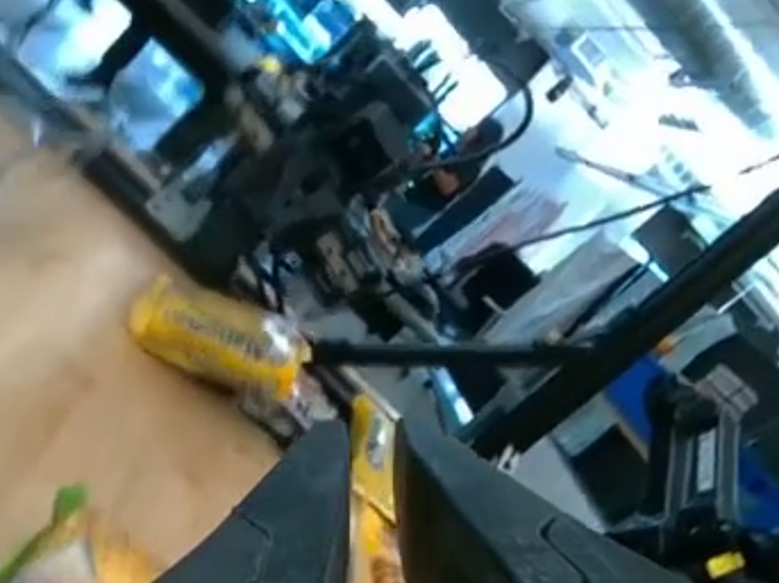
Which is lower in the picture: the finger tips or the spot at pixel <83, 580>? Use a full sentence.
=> In the picture, the spot at pixel <83, 580> appears lower than the finger tips.
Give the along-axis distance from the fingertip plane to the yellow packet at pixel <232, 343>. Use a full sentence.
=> Along the gripper's pointing direction, the yellow packet at pixel <232, 343> lies ahead of the fingertips by 41.9 centimetres.
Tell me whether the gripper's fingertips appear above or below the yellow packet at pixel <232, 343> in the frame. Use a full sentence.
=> In the frame, the gripper's fingertips are below the yellow packet at pixel <232, 343>.
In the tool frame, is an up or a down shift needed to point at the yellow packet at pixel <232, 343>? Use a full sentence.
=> For pointing at the yellow packet at pixel <232, 343>, the required vertical shift in the gripper's own frame is down.
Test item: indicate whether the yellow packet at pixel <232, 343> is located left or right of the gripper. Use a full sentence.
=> From the hand's current position, the yellow packet at pixel <232, 343> is to the left.
